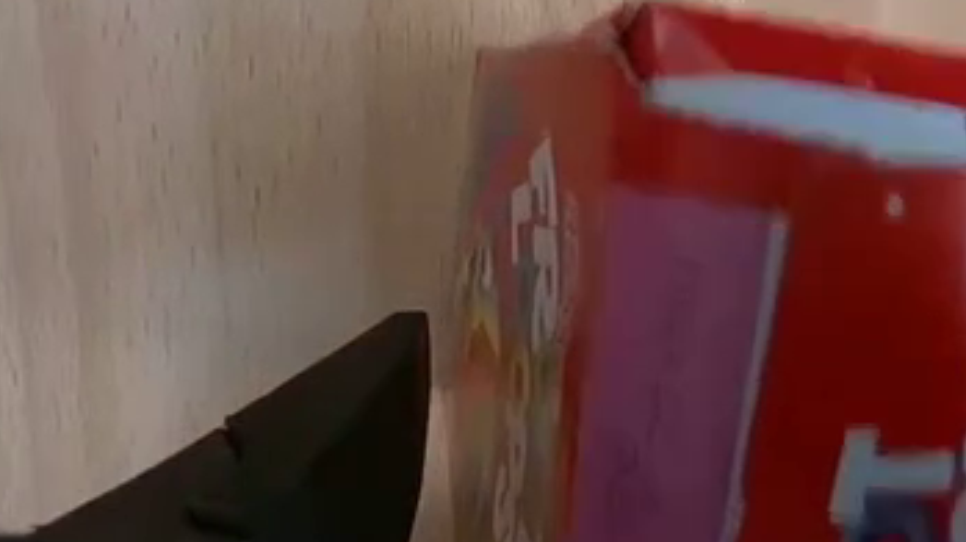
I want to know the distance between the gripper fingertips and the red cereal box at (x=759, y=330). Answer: 0.048 m.
